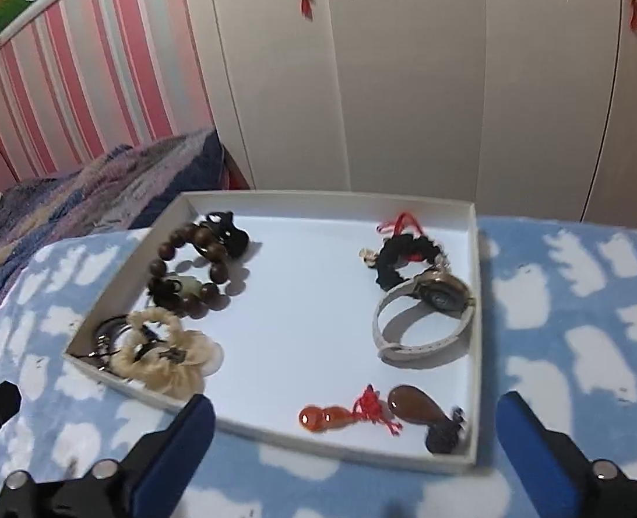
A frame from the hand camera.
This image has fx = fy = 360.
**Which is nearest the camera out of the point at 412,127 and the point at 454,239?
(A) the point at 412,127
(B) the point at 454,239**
(B) the point at 454,239

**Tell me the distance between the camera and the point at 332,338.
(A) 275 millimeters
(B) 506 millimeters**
(A) 275 millimeters

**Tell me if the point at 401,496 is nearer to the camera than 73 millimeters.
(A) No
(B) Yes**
(A) No

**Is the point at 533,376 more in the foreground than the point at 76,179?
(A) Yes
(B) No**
(A) Yes

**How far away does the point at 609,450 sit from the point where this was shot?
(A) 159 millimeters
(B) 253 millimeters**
(A) 159 millimeters

